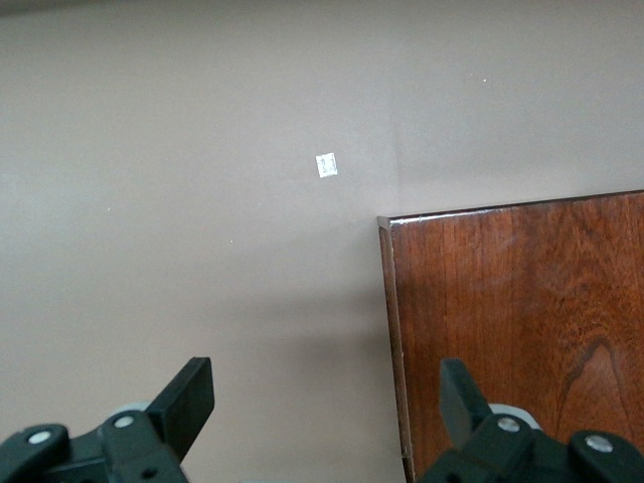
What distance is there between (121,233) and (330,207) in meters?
0.29

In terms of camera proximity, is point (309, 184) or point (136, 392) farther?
point (136, 392)

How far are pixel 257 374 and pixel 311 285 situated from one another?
5.89 inches

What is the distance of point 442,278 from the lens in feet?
1.02

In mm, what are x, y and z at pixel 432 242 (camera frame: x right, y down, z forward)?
(85, -3, 310)

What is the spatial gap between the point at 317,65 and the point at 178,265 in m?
0.33

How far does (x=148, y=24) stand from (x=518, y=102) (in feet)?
1.62

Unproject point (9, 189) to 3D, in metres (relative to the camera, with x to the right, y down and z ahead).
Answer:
(-0.449, -0.080, 0.550)

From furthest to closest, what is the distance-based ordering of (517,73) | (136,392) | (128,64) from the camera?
(136,392)
(128,64)
(517,73)

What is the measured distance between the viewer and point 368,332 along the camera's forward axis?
0.53 m

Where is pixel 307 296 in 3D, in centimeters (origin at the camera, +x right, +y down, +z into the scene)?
(-2.4, 6.9, 53.1)

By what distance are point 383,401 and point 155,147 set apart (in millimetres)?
469

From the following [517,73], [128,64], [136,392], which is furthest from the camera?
[136,392]

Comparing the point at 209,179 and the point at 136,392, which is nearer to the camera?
the point at 209,179

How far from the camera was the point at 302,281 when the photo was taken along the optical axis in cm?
53.0

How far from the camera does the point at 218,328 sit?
0.54 metres

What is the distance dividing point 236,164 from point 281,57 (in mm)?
150

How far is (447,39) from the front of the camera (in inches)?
19.32

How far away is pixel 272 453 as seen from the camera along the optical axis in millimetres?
554

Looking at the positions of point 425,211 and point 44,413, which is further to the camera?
point 44,413

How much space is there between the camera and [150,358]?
55.5 cm

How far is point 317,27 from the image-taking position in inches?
19.68

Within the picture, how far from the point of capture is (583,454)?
0.297 feet
